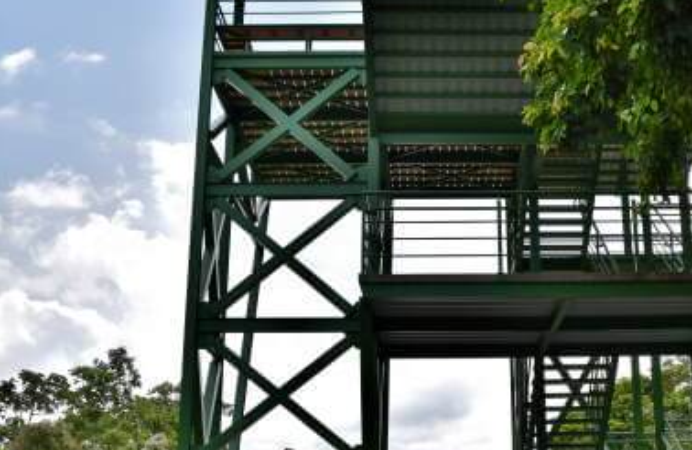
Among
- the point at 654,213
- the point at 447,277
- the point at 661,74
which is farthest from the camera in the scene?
the point at 654,213

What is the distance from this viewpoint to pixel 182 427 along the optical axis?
12.6 m

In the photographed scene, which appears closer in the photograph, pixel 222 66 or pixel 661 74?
pixel 661 74

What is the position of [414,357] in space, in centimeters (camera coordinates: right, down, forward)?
(107, 206, 1485)

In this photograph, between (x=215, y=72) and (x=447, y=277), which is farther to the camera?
(x=215, y=72)

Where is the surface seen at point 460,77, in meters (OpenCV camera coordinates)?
(1.60, -2.06, 13.30)

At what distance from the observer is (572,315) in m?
12.7

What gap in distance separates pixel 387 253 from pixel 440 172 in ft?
15.0

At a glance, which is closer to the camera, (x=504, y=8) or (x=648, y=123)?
(x=648, y=123)

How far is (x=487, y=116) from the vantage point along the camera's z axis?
44.5 ft

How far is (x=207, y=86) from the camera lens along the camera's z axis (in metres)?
13.8

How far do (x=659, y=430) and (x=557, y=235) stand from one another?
3499mm

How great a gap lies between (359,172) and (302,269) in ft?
5.45

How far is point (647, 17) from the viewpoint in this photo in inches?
268

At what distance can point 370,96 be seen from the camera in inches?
518

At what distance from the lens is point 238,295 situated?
13209 mm

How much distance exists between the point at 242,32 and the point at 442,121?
3.26 meters

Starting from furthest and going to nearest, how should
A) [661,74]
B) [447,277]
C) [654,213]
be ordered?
[654,213] → [447,277] → [661,74]

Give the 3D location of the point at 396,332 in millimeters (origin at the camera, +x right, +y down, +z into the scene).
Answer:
(719, 1518, 13599)

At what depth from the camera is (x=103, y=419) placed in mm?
27895

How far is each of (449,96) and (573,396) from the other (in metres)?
5.08

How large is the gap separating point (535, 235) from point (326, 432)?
12.1 ft

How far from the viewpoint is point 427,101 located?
13.5 m
